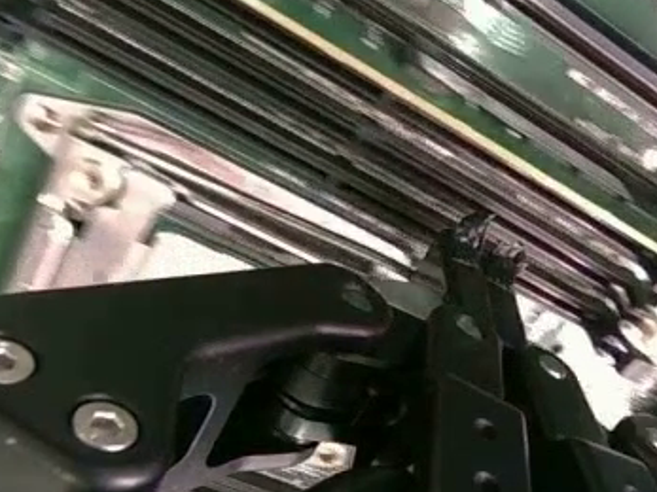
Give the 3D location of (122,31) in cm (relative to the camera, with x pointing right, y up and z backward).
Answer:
(-3.7, 3.8, -14.3)

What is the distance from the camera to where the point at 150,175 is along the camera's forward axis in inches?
6.10

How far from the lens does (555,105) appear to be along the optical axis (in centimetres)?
15.0

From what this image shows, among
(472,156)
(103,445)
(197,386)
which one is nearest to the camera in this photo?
(103,445)

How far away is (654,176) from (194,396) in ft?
0.362

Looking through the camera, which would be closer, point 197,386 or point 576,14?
point 197,386

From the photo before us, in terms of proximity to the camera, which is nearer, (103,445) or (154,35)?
(103,445)

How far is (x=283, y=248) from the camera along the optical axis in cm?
16.5

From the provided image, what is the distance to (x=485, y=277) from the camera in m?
0.145

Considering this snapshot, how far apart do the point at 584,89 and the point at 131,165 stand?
0.091m

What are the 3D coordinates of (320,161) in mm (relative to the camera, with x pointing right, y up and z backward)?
(-1, 17, -155)

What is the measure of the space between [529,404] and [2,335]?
7.3 cm

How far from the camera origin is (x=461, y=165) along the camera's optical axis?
0.515 ft

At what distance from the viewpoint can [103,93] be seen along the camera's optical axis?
15.2 centimetres

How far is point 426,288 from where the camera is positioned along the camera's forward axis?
0.468 ft

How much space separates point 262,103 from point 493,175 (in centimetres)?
4.8

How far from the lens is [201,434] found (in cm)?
9.8

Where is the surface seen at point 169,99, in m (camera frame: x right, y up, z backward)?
(-0.030, 0.027, -0.149)

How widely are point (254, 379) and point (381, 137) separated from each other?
6.3cm

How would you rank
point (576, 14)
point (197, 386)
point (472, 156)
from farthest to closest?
point (472, 156) → point (576, 14) → point (197, 386)

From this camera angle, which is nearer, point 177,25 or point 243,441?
point 243,441

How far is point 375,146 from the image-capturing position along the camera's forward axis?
153mm
